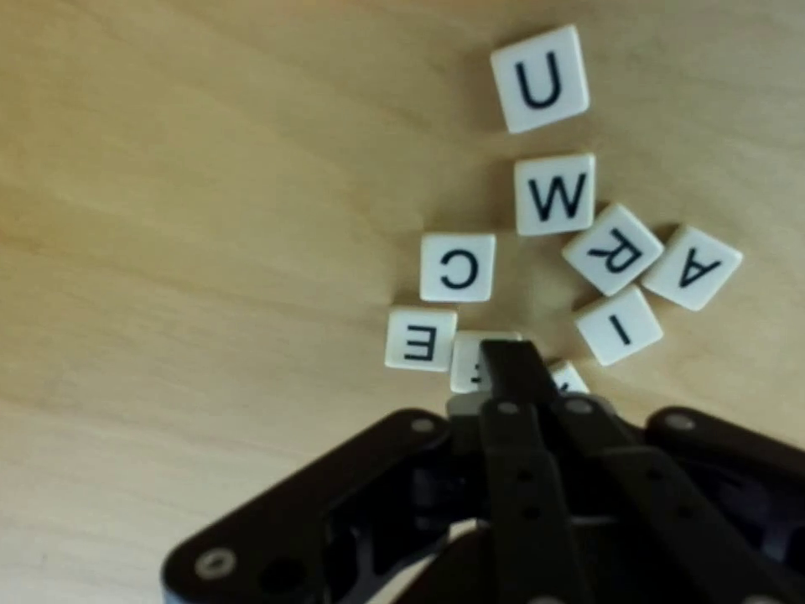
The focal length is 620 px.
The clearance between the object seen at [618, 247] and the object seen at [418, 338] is 3.2 cm.
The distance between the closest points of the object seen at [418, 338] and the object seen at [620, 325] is 3.3 cm.
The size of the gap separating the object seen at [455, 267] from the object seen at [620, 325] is 2.6 cm.
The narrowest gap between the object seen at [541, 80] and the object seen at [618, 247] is 2.5 cm.
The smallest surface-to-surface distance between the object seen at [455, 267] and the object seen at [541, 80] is 2.6 cm.
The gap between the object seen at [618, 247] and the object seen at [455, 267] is 1.7 cm.
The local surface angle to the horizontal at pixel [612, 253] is 2 deg.
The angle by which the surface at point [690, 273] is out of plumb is 89 deg.
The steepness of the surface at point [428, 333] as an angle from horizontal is 4 deg.
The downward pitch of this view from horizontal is 62 deg.
